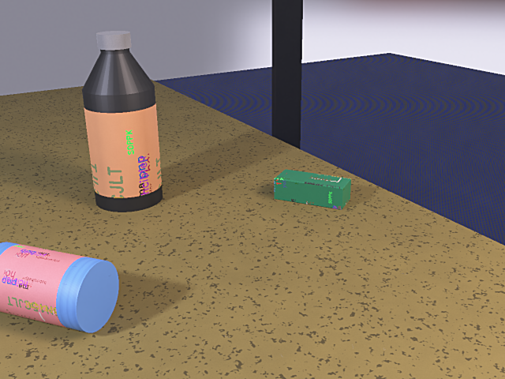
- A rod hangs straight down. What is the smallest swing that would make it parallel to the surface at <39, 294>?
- approximately 22 deg
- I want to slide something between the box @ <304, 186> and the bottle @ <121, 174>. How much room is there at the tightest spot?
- approximately 112 millimeters
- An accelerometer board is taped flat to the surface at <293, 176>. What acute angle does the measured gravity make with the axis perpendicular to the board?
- approximately 1 deg
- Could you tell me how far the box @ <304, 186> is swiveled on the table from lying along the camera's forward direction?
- approximately 65 deg
